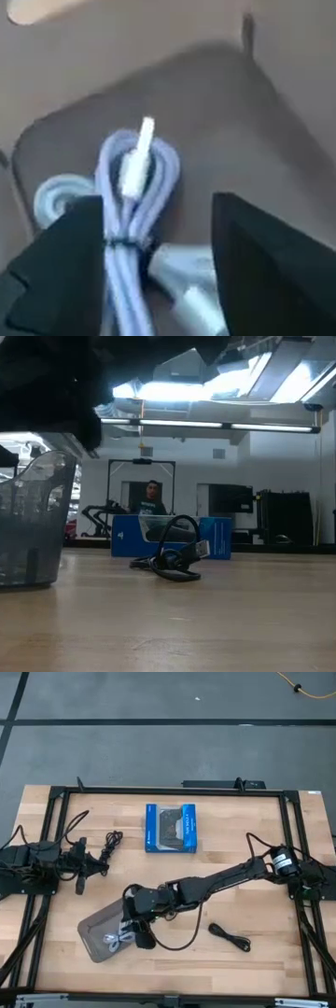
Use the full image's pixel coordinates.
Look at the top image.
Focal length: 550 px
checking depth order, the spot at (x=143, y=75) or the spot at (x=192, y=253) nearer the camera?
spot at (x=192, y=253)

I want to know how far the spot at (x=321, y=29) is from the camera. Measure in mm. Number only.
219

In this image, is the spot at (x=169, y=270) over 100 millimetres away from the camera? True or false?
True.

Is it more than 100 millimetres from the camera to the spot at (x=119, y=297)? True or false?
True.

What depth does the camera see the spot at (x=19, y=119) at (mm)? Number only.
244

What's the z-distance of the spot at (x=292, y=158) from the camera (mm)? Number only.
226

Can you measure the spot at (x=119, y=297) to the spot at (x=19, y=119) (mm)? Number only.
101

